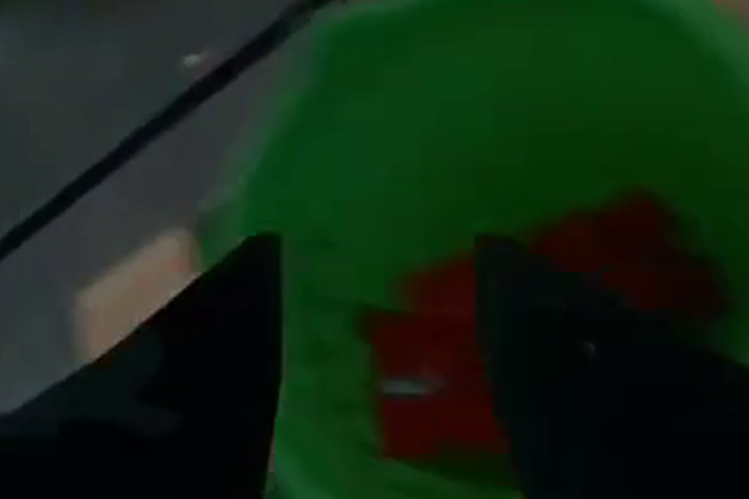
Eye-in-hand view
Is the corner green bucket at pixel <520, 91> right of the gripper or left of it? right
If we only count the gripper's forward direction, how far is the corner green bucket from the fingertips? 141 millimetres
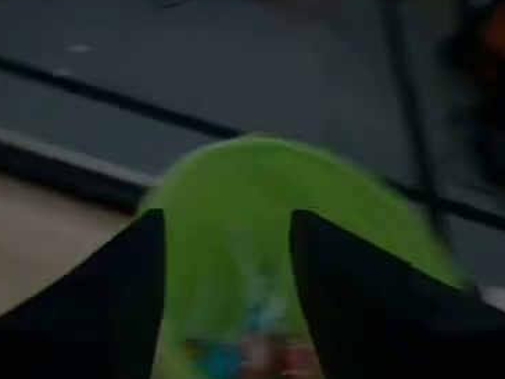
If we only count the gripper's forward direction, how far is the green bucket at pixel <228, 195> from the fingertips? 133 millimetres
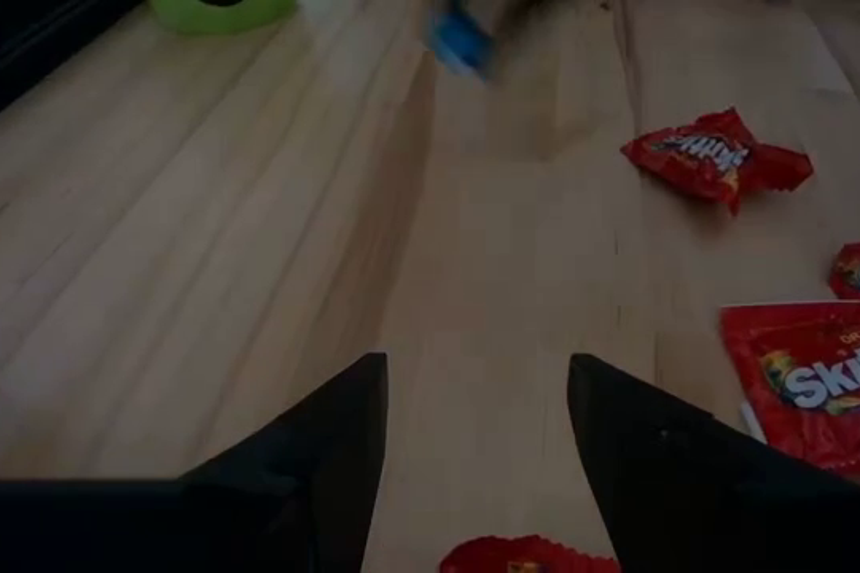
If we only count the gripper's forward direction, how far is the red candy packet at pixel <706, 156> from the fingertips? 164 millimetres
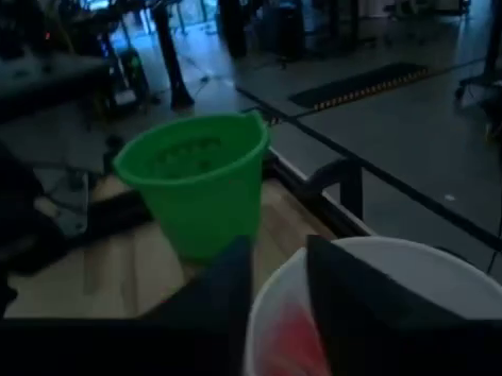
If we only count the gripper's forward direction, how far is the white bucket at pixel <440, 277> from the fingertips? 86 millimetres
